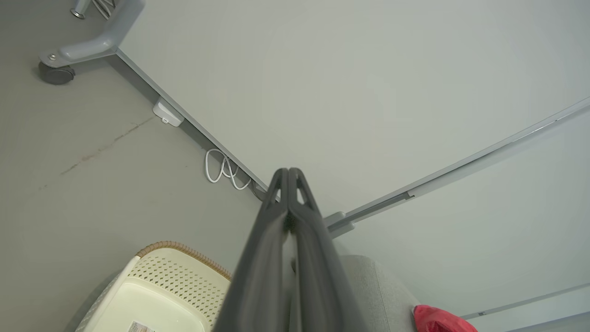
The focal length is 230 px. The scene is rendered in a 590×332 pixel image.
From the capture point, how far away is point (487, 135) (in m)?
0.693

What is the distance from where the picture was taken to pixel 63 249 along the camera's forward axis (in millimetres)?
387

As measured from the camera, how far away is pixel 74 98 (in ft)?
1.751

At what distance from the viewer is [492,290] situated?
3.693ft

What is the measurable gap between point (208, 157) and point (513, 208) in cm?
116.1

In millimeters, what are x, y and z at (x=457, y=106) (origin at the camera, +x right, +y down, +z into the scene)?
(475, -154, 651)

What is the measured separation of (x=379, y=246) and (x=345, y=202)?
317mm

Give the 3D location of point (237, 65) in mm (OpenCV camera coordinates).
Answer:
(-162, -265, 632)

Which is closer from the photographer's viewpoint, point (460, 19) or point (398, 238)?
point (460, 19)

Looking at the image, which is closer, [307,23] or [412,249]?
[307,23]

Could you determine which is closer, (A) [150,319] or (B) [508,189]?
(A) [150,319]

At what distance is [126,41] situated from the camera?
24.24 inches

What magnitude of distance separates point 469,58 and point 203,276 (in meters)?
0.831

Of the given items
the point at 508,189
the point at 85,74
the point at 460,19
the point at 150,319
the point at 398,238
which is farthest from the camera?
the point at 398,238

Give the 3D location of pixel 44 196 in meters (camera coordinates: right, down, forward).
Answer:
(-0.475, 0.071, 0.400)

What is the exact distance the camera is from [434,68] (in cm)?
60.1

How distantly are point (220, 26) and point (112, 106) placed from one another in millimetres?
371

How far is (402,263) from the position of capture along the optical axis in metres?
1.070

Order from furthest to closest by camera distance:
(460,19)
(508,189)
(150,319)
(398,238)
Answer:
(398,238)
(508,189)
(460,19)
(150,319)

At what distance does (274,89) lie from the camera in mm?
664

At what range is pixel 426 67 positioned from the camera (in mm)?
601

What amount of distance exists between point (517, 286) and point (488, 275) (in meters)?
0.209

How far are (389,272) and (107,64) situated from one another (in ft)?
3.468
